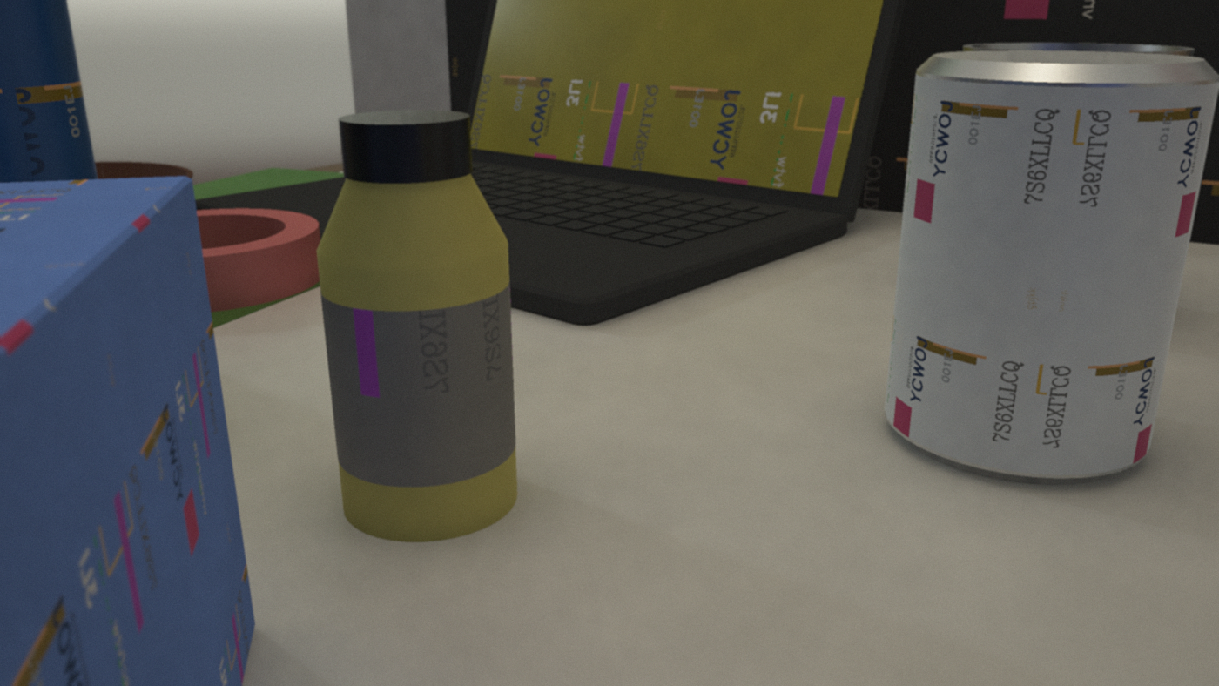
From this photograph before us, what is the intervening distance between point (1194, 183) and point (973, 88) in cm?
6.1

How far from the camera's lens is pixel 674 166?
621mm

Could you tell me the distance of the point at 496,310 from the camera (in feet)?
0.775

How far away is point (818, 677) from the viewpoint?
193 mm

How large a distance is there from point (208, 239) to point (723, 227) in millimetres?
261

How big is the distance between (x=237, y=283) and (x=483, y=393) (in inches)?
9.00

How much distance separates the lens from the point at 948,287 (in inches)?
10.39

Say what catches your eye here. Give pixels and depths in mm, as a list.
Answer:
- laptop [659,141]: 629 mm
- can [1044,257]: 247 mm

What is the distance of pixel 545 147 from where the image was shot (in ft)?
2.266

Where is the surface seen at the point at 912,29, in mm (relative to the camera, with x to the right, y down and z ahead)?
(202, -208, 660)

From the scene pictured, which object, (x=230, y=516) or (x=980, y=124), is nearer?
(x=230, y=516)

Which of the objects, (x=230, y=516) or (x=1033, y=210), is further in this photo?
(x=1033, y=210)

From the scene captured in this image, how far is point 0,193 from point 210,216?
1.145 ft

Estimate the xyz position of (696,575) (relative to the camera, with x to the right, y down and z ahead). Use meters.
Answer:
(0.020, 0.053, 0.228)

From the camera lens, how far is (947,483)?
0.887 feet

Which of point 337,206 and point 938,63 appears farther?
point 938,63

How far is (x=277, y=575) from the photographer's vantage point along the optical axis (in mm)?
228

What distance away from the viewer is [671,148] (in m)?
0.623
